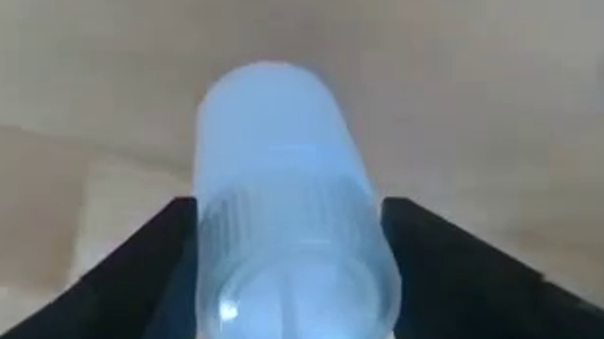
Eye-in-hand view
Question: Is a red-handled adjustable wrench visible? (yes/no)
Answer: No

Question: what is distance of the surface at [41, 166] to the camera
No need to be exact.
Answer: About 0.15 metres

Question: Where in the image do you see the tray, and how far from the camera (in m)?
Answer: Not in frame

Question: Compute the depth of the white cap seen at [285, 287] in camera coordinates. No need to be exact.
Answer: About 0.09 metres

